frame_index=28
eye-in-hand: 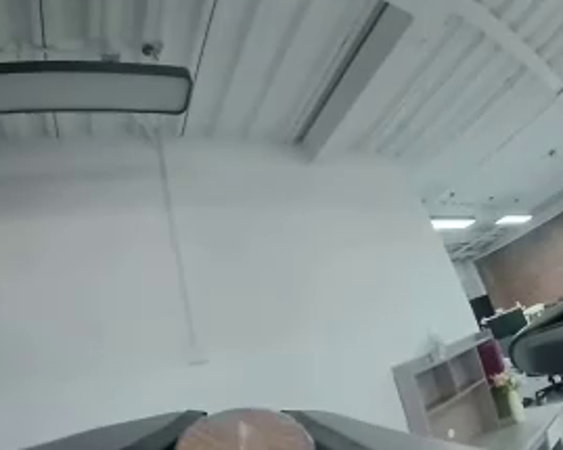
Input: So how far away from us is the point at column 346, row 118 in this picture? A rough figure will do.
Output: ~1.9 m.
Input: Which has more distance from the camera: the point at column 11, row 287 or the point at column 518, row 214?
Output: The point at column 518, row 214.
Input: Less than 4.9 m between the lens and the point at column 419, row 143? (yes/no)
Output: Yes.
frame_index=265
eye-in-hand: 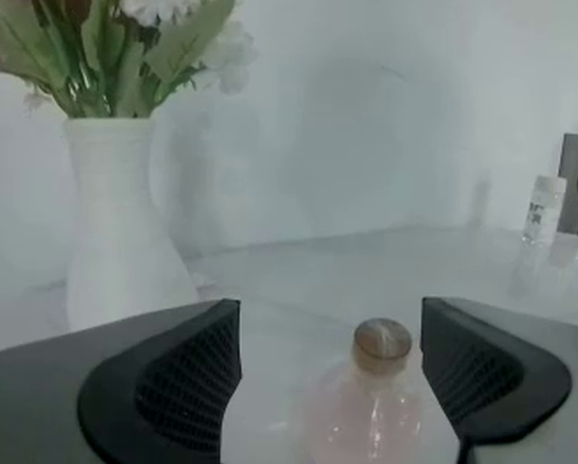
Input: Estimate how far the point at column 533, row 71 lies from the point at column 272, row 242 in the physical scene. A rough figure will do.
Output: ~0.9 m.
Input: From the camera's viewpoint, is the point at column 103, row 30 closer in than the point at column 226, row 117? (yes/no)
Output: Yes.
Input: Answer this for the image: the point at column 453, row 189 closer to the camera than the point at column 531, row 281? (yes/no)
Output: No.
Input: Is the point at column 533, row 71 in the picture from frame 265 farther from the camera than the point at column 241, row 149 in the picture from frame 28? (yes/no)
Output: No.
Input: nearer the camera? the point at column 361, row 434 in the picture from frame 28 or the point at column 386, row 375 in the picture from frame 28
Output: The point at column 361, row 434 in the picture from frame 28.
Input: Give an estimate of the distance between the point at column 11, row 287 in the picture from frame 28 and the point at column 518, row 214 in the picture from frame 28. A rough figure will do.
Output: ~6.9 m.
